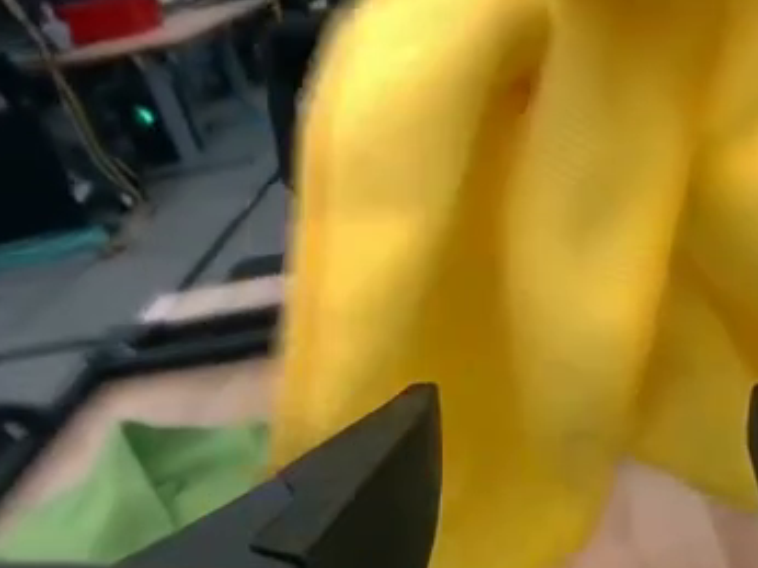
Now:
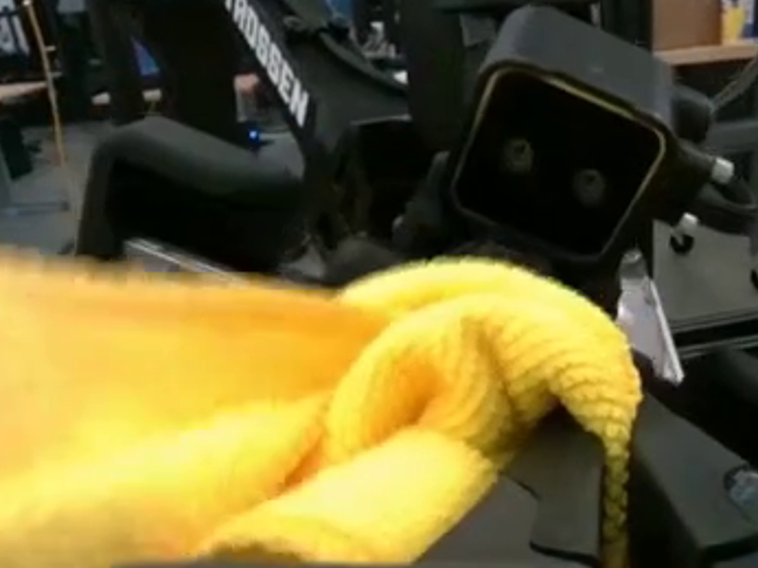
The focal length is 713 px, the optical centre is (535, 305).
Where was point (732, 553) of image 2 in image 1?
on the gripper
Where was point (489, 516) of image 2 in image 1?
on the gripper
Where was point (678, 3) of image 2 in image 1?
out of view
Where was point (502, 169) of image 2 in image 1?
moved
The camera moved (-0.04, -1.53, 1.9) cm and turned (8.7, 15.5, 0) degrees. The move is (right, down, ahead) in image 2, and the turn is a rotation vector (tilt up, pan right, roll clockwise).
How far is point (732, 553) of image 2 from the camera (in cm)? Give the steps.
In image 1: it moves with the camera, so can't triangulate
Depth: about 6.0 cm
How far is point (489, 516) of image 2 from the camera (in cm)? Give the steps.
In image 1: it moves with the camera, so can't triangulate
Depth: about 6.6 cm
